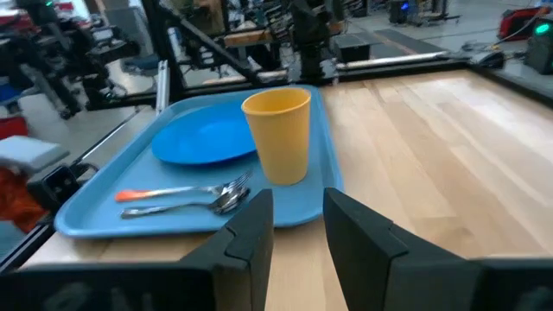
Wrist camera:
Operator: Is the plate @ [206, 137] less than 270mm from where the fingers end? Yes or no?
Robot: No.
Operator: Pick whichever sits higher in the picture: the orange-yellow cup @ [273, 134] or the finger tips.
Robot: The orange-yellow cup @ [273, 134].
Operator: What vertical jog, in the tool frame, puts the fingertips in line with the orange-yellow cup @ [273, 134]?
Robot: 33mm down.
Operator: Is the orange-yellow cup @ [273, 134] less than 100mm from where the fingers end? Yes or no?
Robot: No.
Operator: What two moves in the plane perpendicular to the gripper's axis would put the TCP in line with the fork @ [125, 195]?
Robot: 216mm left, 129mm down.
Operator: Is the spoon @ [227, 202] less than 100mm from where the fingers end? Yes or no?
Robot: No.
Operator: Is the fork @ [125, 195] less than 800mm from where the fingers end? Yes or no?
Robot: Yes.
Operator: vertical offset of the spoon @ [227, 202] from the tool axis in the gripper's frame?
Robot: 108mm down.
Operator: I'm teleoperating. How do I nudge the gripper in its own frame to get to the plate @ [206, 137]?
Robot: 142mm left, 98mm down, 410mm forward.
